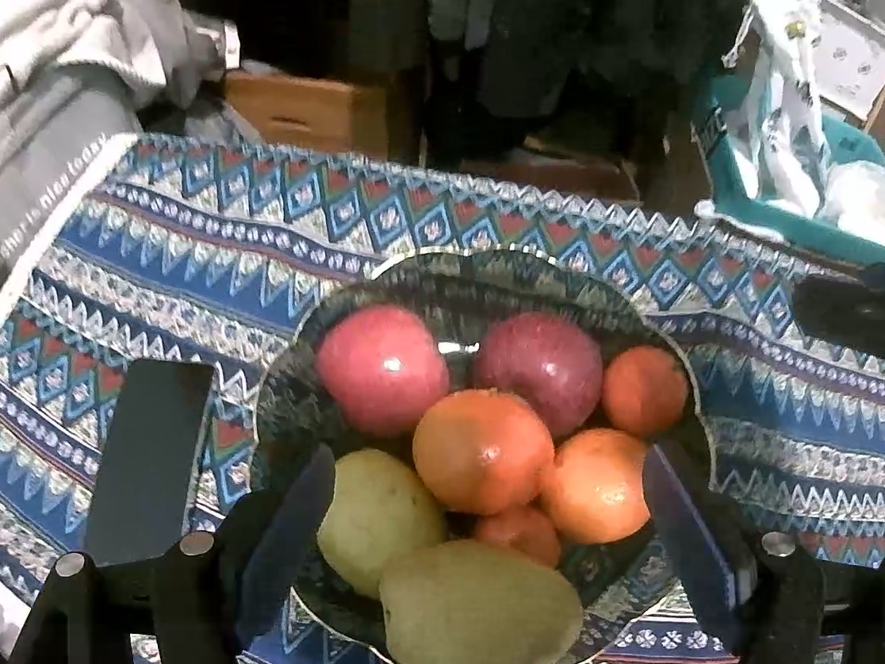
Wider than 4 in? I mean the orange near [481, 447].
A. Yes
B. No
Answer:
B
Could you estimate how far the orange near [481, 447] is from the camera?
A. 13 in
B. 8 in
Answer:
B
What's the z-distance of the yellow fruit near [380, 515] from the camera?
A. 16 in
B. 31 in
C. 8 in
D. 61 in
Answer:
C
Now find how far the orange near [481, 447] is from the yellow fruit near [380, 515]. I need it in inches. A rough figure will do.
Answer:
2 in.
